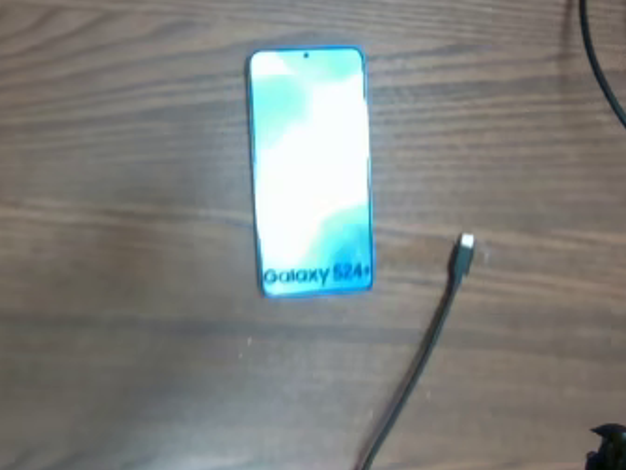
Q1. Is there a phone in this image?
A1. yep

Q2. For this image, determine the depth of the surface at <548, 405>. Give it in cm.
A2. 44 cm

